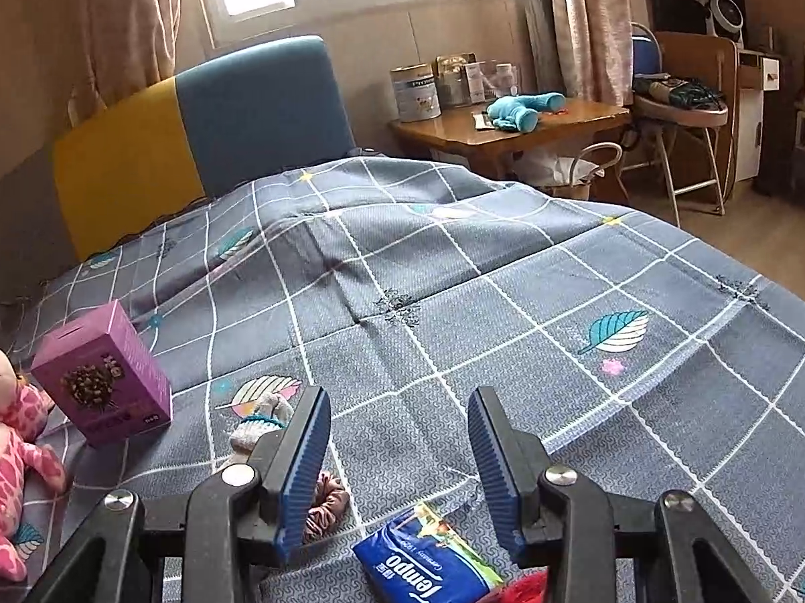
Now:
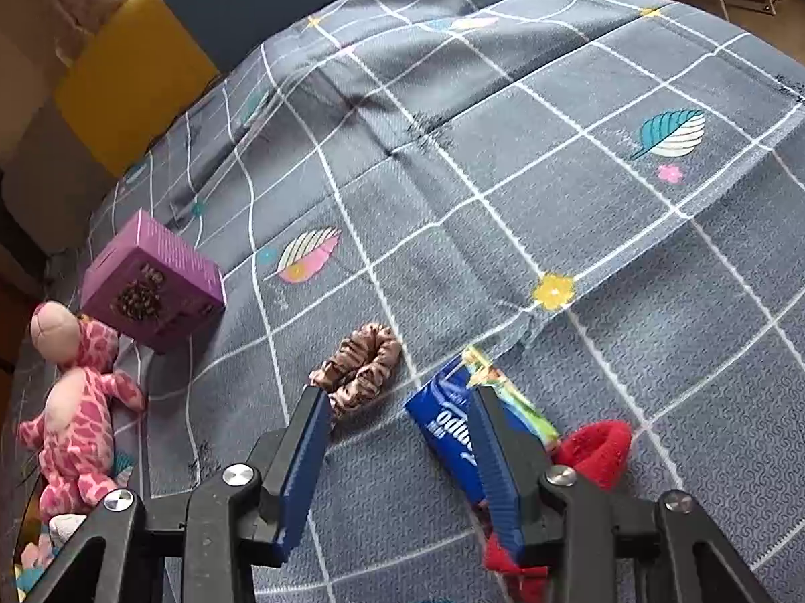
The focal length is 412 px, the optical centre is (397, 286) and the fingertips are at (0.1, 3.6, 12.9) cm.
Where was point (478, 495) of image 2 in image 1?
out of view
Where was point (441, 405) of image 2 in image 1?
[391, 550]
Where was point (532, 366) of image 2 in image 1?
[476, 525]
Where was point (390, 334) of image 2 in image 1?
[339, 484]
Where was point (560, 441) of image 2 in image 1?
[504, 587]
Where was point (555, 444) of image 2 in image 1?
[499, 589]
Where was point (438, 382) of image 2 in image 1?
[390, 530]
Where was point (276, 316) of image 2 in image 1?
[223, 446]
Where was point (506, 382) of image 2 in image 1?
[455, 535]
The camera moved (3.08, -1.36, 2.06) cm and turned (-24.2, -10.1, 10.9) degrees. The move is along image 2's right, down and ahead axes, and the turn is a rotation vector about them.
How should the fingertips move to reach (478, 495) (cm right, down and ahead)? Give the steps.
In image 1: out of view, so can't triangulate
Depth ≈ 17.9 cm
Right of the camera ≈ 3.9 cm
Down from the camera ≈ 10.1 cm
From the fingertips = (right, down, depth) − fingertips = (3.9, 10.1, 17.9) − (0.1, 3.6, 12.9) = (3.8, 6.5, 5.0) cm
Would closing now pinch that exact spot? no
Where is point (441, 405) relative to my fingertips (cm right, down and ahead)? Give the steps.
In image 1: (391, 550)
Lens distortion: too large to triangulate
Depth ≈ 21.1 cm
Right of the camera ≈ 2.3 cm
Down from the camera ≈ 6.3 cm
From the fingertips = (right, down, depth) − fingertips = (2.3, 6.3, 21.1) − (0.1, 3.6, 12.9) = (2.2, 2.7, 8.2) cm
Would closing now pinch that exact spot? no
